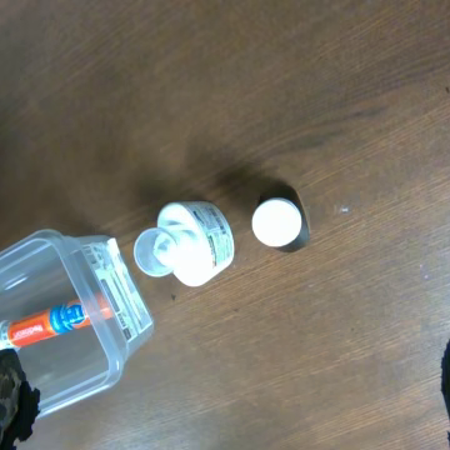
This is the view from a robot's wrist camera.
Am I, at my fingertips, closer than 10 inches to the white bottle?
Yes
